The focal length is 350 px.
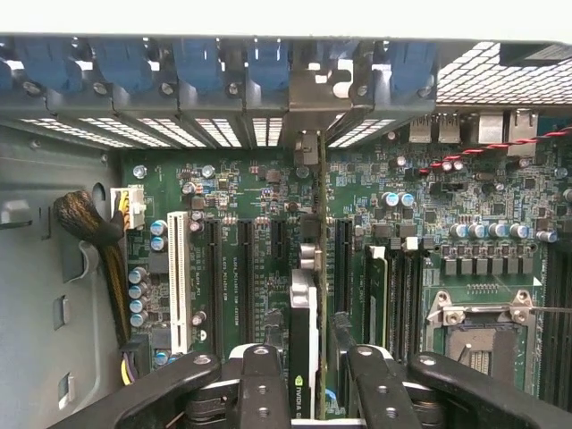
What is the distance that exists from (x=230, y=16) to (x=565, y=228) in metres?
0.261

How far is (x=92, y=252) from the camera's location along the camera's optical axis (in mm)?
180

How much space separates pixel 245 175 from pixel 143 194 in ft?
0.211

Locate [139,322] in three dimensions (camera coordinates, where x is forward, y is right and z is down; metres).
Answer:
(0.221, -0.092, 0.065)

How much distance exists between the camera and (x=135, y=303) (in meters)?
0.220

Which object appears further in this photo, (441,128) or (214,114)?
(441,128)

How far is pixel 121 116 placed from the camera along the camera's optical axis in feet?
0.395

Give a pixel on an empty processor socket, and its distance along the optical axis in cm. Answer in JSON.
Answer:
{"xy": [483, 336], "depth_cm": 23.7}

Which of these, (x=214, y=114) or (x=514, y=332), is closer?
(x=214, y=114)

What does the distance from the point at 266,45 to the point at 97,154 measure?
147mm

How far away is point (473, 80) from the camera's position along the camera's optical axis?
0.151 metres

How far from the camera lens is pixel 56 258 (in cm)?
16.3

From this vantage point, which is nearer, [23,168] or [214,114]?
[214,114]

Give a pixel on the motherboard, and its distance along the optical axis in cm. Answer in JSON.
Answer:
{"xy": [420, 224], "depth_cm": 23.1}

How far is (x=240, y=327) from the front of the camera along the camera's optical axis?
23.0 cm

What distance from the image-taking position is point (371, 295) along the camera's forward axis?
0.220 m

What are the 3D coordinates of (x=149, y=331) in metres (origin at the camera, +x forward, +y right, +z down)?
(0.226, -0.088, 0.073)

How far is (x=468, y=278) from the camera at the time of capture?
0.235m

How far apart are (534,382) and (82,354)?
0.957 ft
